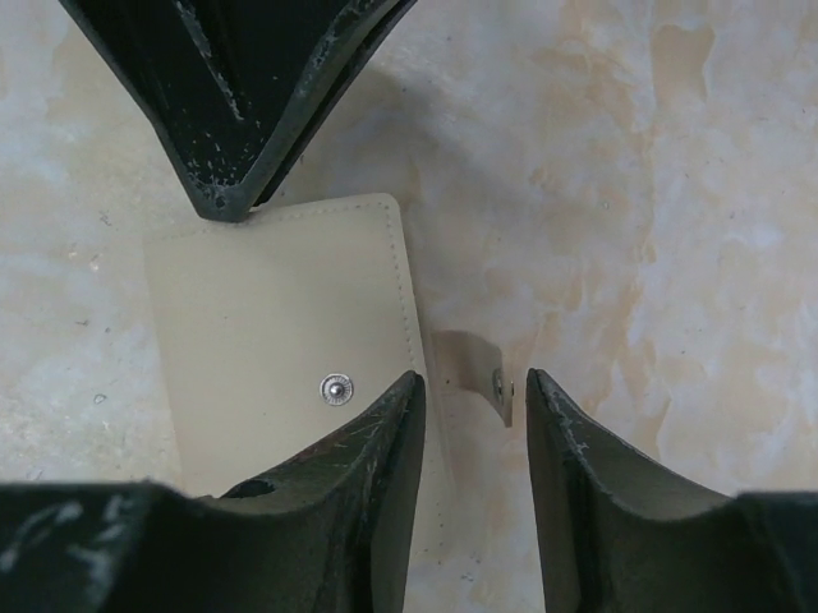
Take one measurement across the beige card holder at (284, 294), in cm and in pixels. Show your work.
Actual span ≈ 7.8 cm
Edge pixels: (163, 366), (417, 322)
Apparent span = sqrt((417 - 163)^2 + (366 - 322)^2) = 258 px
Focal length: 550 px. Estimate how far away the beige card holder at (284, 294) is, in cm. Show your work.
Distance from the camera = focal length * actual span / apparent span = 550 * 7.8 / 258 = 16.6 cm
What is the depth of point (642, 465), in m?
0.087
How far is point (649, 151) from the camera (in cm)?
21.4
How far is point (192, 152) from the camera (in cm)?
13.0
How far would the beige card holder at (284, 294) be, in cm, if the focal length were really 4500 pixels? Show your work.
Distance from the camera = focal length * actual span / apparent span = 4500 * 7.8 / 258 = 136.0 cm
